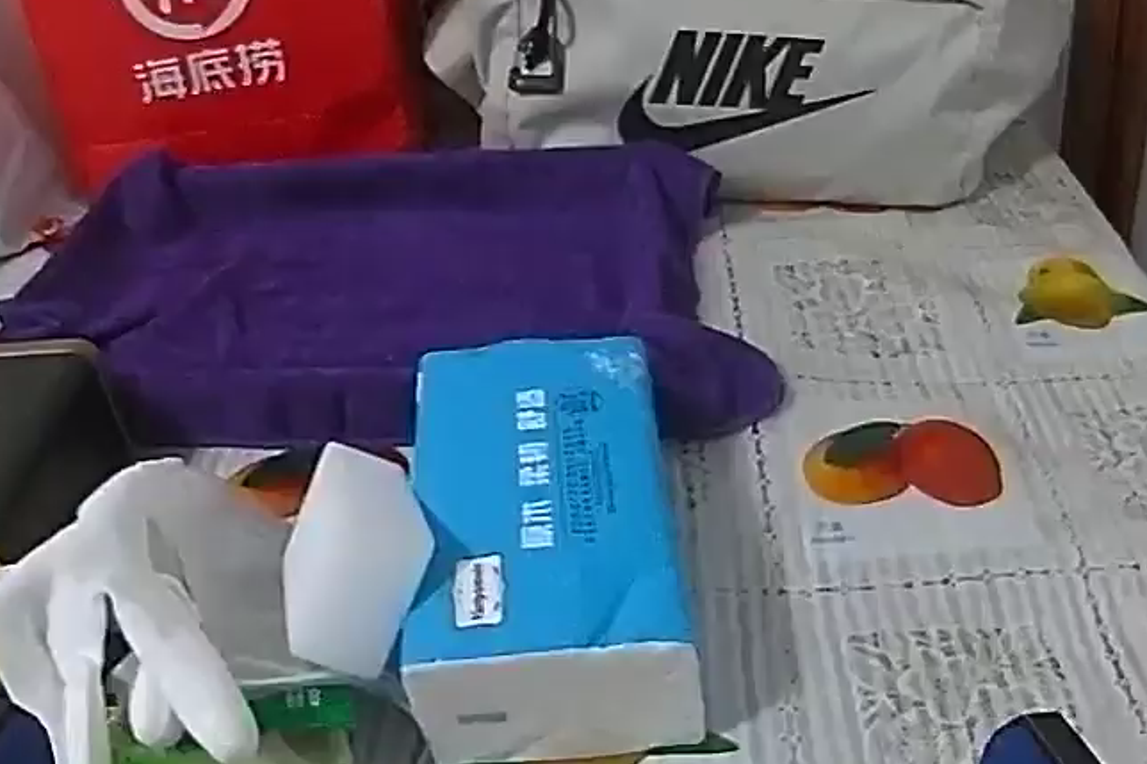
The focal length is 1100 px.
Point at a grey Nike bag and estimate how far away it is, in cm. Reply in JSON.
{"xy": [832, 45], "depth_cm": 55.4}
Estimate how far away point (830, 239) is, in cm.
57.2
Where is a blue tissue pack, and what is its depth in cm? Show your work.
Position in the image: (545, 633)
Endpoints: (430, 566), (674, 531)
Span in pixels = sqrt((674 - 430)^2 + (566 - 531)^2) = 246 px
Physical span: about 7.6 cm
Distance = focal length * physical span / span in pixels = 1100 * 7.6 / 246 = 34.0 cm
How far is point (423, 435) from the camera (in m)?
0.392
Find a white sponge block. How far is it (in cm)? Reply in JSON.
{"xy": [358, 552], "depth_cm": 32.3}
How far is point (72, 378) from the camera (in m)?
0.438
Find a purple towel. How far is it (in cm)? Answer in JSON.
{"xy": [259, 303], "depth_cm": 56.8}
